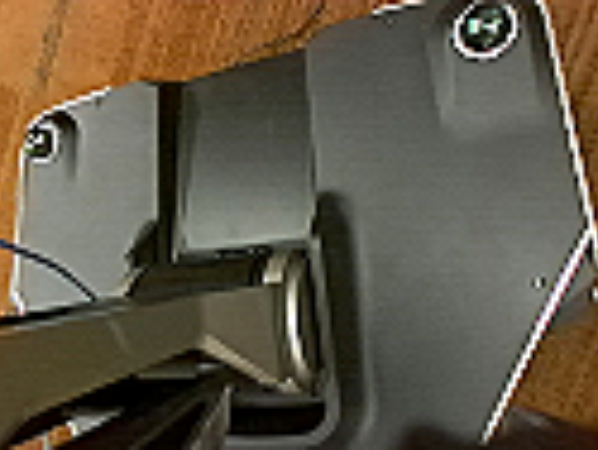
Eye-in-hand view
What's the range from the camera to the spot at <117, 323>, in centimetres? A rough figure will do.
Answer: ~21 centimetres.
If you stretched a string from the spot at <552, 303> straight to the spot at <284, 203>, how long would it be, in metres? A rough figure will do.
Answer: ~0.26 metres.
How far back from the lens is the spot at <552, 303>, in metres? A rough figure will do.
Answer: ~0.34 metres.
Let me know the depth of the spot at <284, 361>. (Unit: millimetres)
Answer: ~329 millimetres.
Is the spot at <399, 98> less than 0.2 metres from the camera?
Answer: No.
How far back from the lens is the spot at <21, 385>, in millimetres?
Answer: ~163 millimetres.
